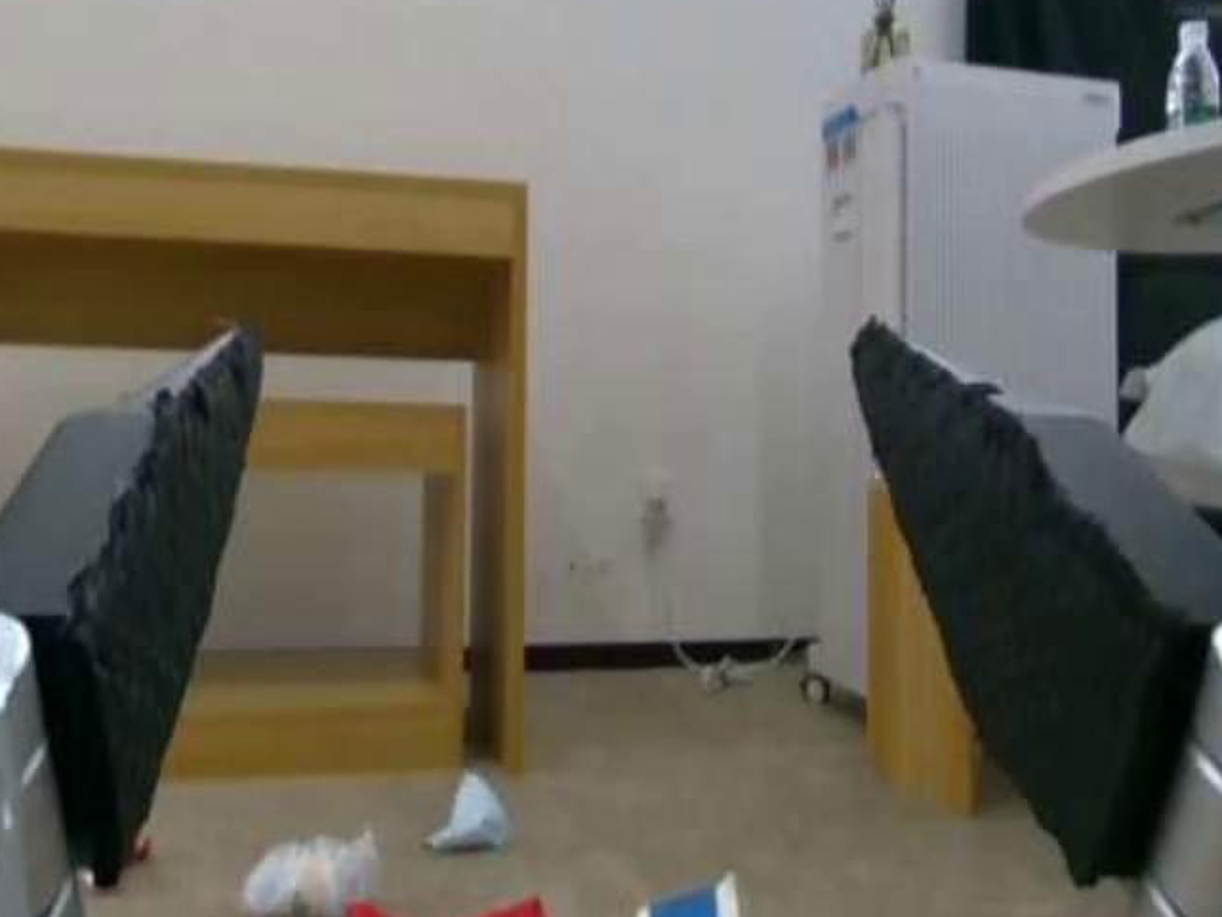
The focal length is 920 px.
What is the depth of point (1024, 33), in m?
2.491
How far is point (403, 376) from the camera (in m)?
2.194
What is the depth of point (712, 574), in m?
2.324
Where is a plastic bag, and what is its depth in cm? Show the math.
Pixel: (304, 885)
Edges: (243, 892), (377, 872)
Apparent size = √((377 − 243)² + (892 − 872)²) = 135 px
Real size ≈ 15.7 cm
Depth = focal length × real size / apparent size = 920 × 15.7 / 135 = 107.0 cm
